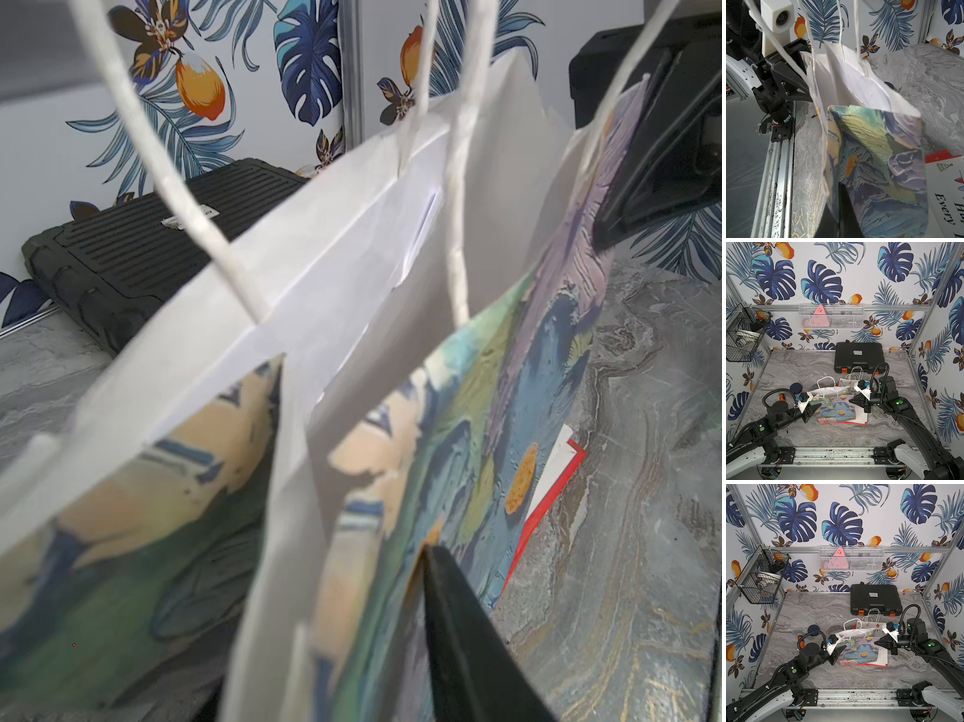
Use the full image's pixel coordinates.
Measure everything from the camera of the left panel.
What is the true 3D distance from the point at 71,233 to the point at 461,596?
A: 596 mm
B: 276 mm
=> A
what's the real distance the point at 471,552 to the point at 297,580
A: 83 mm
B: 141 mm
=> A
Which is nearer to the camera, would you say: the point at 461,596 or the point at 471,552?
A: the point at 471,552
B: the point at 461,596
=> B
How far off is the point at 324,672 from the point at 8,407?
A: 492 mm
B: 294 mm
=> A
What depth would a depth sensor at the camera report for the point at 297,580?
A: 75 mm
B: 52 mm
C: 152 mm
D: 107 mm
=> A
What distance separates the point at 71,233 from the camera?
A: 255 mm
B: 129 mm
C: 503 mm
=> C
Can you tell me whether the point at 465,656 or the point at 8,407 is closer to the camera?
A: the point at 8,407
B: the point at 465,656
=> B
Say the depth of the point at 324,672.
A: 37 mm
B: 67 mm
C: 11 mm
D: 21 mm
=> B
